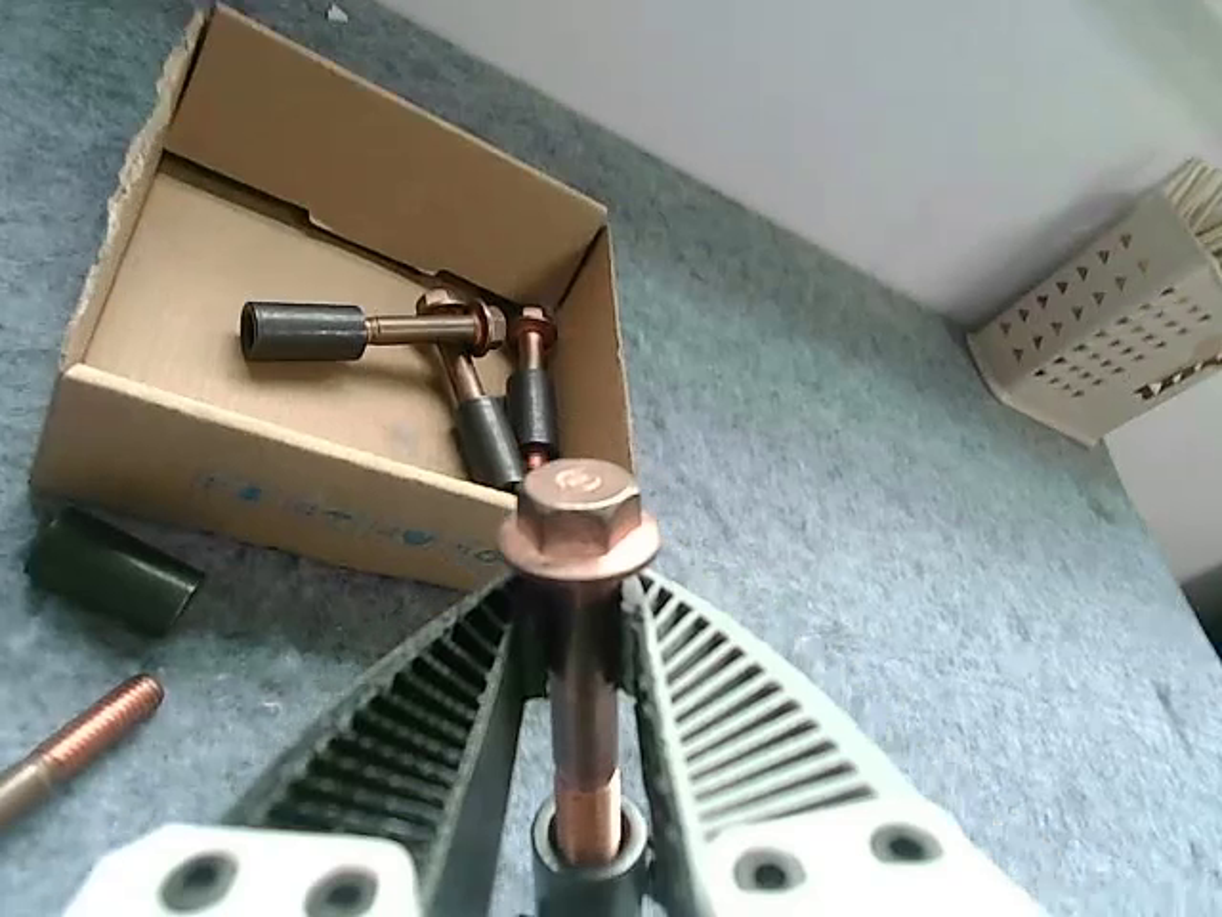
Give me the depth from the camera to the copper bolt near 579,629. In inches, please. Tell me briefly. It's 4 in away.
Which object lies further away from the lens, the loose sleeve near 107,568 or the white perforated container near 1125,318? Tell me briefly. The white perforated container is the more distant one.
